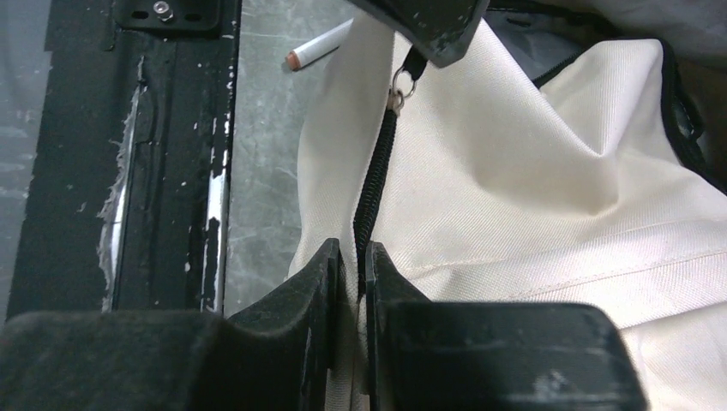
- Which is farther out, the black zipper track at pixel (375, 184) or pixel (411, 205)?
- pixel (411, 205)
- Any idea how far the black base rail at pixel (111, 153) is from the black zipper track at pixel (375, 184)?
- around 0.190 metres
- i need the depth for the black base rail at pixel (111, 153)
- around 0.236 metres
- distance from camera to pixel (478, 211)?
- around 0.210 metres
- Does pixel (207, 288) fall at a range of less than 0.1 metres from the camera? Reply YES or NO.
- NO
